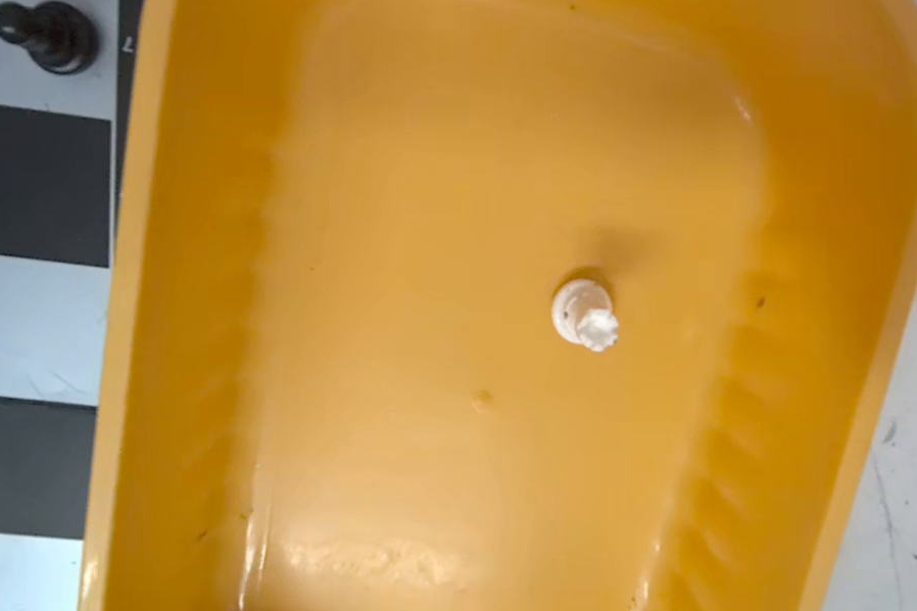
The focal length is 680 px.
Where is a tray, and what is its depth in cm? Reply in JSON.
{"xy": [232, 265], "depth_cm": 17.8}
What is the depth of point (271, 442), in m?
0.206
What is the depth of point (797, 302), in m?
0.181
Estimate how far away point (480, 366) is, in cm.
20.7
